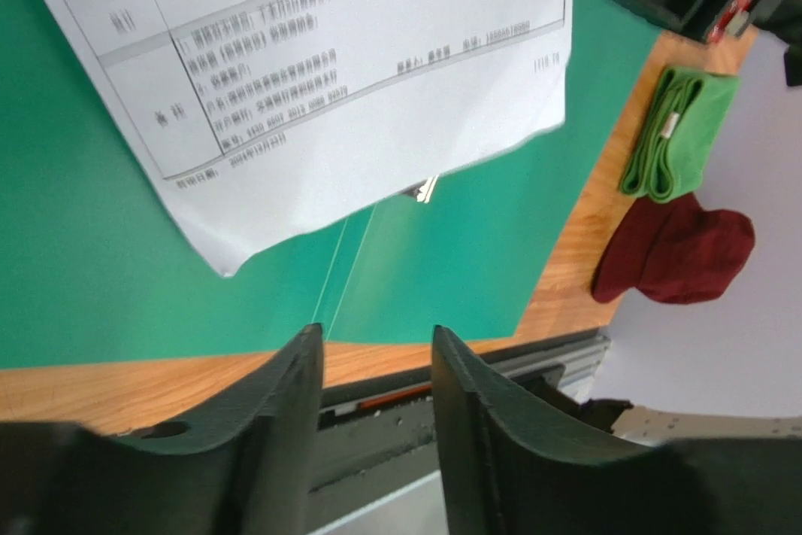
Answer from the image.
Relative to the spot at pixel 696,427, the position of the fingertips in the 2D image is higher.
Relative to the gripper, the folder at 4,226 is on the left.
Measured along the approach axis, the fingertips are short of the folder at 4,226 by 0.046 meters.
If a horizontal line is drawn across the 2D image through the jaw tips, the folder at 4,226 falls above it.
